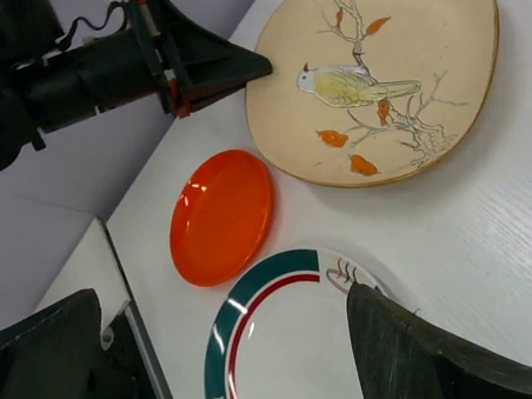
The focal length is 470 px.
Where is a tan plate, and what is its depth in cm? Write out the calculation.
Pixel: (380, 50)
Edge pixels: (274, 68), (493, 68)
Apparent size = 493 - 274 = 219 px
Physical size: about 17.8 cm
Distance from the camera = focal length * physical size / apparent size = 470 * 17.8 / 219 = 38.2 cm
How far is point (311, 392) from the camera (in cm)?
37.0
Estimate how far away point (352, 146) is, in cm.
37.2
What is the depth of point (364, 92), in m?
0.378
